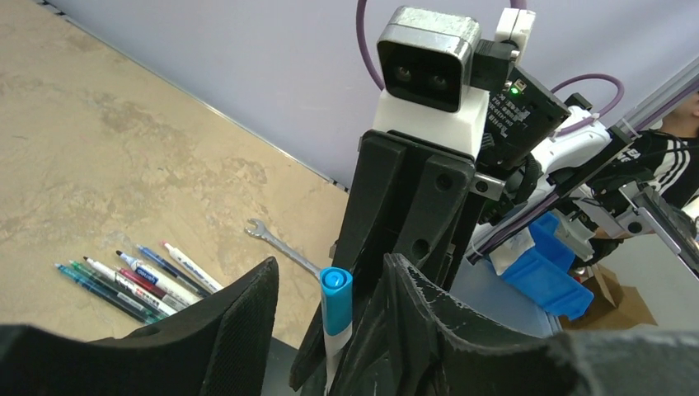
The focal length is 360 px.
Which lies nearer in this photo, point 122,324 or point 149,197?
point 122,324

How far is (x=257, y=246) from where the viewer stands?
534 mm

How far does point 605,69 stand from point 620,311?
2040 mm

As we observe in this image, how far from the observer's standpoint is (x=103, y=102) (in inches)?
21.60

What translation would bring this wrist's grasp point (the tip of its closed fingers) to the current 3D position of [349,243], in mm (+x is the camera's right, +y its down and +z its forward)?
(5, -4, 24)

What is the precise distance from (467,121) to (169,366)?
16.1 centimetres

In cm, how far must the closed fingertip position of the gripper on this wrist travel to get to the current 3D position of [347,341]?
3.7

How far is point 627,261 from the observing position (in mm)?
2270

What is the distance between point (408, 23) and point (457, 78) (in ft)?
0.11

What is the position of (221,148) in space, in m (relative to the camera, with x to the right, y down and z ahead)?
(-0.240, -0.095, 0.633)

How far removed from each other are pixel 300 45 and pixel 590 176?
52.1 cm

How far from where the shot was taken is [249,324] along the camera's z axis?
98 millimetres

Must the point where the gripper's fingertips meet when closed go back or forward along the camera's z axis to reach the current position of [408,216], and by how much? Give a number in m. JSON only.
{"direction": "forward", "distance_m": 0.019}

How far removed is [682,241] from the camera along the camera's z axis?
52.5 centimetres

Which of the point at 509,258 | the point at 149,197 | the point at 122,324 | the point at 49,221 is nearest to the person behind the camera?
the point at 122,324

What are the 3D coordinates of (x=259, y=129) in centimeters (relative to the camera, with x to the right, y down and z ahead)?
(-20.8, -15.6, 76.5)

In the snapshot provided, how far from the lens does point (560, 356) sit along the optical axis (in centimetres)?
3.5

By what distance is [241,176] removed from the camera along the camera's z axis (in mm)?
613

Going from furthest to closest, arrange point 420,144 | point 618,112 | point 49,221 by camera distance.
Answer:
1. point 618,112
2. point 49,221
3. point 420,144

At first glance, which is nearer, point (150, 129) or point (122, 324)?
point (122, 324)

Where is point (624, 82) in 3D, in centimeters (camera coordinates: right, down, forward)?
(47.1, -20.8, 61.2)

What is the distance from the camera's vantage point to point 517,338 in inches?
2.69

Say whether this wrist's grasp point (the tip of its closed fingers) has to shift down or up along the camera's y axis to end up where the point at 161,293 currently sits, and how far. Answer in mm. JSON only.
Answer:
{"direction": "down", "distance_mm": 82}

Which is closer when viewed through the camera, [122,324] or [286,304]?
[122,324]

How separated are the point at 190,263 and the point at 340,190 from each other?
1.217ft

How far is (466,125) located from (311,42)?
551 mm

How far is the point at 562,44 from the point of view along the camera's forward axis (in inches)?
23.20
